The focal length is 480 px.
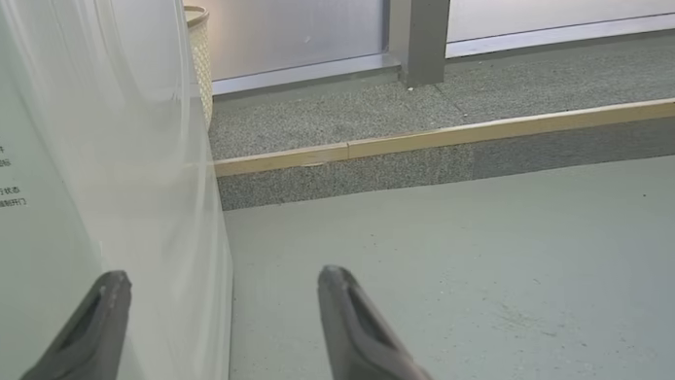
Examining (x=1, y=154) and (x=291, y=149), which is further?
(x=291, y=149)

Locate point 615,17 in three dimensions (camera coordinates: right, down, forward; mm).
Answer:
(639, -402, 1298)

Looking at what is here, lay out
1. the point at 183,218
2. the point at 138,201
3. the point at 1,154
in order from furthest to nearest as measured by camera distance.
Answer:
1. the point at 183,218
2. the point at 138,201
3. the point at 1,154

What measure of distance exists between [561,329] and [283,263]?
0.424 m

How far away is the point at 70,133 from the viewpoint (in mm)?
214

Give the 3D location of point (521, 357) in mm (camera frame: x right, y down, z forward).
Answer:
(242, 225, 697)

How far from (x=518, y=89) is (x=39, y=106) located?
107.6 centimetres

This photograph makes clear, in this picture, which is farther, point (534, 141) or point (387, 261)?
point (534, 141)

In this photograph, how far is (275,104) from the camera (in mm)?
1141

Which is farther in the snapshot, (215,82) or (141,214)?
(215,82)

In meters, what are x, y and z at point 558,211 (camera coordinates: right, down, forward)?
(0.393, 0.041, 0.977)

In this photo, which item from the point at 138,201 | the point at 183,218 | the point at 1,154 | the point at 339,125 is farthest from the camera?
the point at 339,125

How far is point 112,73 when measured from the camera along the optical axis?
0.929ft

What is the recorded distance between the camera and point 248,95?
116.2 cm

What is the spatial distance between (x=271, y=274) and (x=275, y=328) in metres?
0.124

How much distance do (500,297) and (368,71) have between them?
62.0cm

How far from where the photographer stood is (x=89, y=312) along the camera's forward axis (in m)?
0.085

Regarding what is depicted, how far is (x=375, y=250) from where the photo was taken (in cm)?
89.1

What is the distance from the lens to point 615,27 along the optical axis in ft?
4.192

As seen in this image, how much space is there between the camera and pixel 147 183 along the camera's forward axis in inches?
13.50

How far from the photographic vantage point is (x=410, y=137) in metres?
0.997

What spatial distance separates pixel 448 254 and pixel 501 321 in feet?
0.521

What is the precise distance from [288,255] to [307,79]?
1.555ft
